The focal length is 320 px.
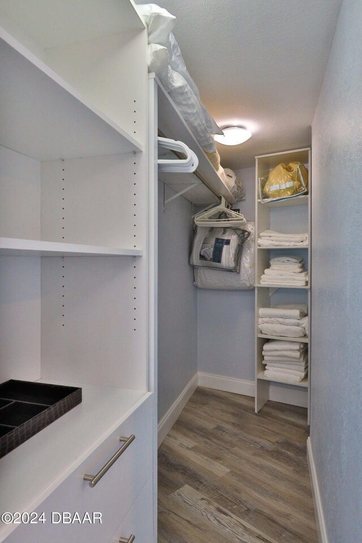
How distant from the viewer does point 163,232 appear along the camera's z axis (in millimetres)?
2414

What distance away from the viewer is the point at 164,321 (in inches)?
96.0

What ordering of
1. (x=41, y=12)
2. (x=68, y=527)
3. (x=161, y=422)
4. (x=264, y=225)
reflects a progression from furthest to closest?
(x=264, y=225), (x=161, y=422), (x=41, y=12), (x=68, y=527)

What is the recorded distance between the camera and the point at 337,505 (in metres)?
1.13

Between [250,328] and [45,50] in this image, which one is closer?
[45,50]

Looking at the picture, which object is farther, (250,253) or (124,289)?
(250,253)

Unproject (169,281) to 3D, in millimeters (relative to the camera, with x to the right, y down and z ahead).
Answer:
(-88, 79, 2561)

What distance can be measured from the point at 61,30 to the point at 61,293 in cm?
91

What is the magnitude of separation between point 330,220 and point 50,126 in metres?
1.14

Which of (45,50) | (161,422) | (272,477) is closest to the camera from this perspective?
(45,50)

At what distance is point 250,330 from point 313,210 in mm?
1454

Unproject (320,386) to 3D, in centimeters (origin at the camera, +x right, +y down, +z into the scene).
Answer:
(70, 58, 161)

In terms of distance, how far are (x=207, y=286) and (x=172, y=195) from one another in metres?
1.00

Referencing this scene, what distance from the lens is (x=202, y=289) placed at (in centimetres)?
333

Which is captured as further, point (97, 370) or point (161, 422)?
point (161, 422)

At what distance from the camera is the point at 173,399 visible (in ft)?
8.61

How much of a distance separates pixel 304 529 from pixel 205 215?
2172 millimetres

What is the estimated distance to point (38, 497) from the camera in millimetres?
634

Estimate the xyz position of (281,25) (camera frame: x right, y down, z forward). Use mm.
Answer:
(409, -998, 1299)

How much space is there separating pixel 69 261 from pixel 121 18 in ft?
2.73

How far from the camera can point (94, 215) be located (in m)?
1.18

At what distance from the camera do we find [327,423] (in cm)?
140

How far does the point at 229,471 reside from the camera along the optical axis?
6.55 ft
